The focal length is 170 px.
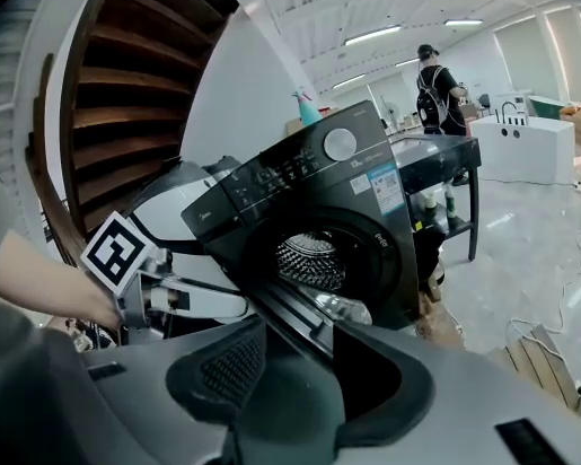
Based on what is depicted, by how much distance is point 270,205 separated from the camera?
1.337 ft

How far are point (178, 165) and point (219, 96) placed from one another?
1233mm

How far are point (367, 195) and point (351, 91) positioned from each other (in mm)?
6418

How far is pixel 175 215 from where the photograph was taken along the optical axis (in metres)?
0.678

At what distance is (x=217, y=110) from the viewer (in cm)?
148.1

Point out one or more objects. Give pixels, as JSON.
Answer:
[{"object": "backpack", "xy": [430, 89]}, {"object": "perforated steel drum", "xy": [313, 262]}]

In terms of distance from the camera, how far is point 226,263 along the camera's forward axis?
1.791 feet

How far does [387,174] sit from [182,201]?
78.3cm

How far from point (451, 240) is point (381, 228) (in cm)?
129.7

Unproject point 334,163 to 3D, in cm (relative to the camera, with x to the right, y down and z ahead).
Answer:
(9.2, -14.8, 34.0)

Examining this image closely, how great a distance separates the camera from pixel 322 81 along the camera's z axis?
173.54 inches

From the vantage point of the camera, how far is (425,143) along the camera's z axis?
2.530ft

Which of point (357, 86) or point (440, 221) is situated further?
point (357, 86)

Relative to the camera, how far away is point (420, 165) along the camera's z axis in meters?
0.633

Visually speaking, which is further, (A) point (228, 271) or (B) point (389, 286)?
(A) point (228, 271)

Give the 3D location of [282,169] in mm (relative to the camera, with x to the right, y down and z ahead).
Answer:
(-18, -138, 363)

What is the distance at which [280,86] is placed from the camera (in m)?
1.405

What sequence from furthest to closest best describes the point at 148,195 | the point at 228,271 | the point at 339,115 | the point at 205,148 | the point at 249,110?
the point at 205,148
the point at 249,110
the point at 148,195
the point at 228,271
the point at 339,115
